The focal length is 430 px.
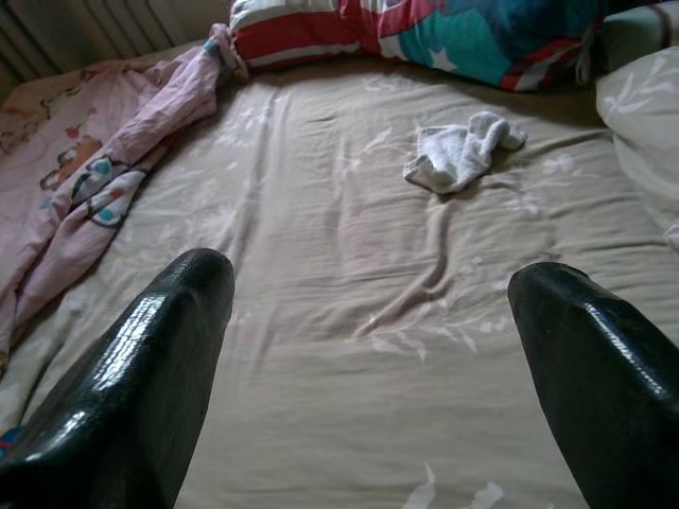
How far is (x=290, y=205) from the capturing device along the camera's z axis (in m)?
0.726

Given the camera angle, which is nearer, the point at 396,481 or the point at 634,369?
the point at 634,369

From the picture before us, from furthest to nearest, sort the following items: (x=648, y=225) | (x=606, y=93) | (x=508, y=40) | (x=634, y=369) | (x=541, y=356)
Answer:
(x=508, y=40) > (x=606, y=93) > (x=648, y=225) > (x=541, y=356) > (x=634, y=369)

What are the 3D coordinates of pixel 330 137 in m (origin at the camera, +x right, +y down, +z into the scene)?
(-0.019, -0.229, 0.818)

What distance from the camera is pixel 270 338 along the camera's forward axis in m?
0.556

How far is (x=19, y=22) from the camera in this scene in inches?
53.17

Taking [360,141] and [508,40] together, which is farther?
[360,141]

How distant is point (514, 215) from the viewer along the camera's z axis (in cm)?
58.3

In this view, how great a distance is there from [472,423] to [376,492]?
11.6 centimetres

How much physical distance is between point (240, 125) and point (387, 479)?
2.581 feet

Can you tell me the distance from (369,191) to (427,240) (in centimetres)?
14.8

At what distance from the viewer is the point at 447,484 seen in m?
0.390

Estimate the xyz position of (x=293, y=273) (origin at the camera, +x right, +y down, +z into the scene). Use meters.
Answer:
(-0.069, 0.027, 0.620)

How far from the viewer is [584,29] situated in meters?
0.631

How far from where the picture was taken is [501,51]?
67.1 cm

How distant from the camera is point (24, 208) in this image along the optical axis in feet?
3.018

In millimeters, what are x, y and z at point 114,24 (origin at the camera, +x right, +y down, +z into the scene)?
(-744, -760, 1377)

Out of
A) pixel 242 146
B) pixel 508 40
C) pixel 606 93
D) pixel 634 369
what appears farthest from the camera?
pixel 242 146

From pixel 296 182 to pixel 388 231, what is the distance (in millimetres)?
224

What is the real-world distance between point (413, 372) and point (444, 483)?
4.56 inches

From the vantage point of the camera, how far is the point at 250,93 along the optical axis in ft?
3.359

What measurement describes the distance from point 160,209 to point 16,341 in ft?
1.052

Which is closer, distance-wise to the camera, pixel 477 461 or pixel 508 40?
pixel 477 461
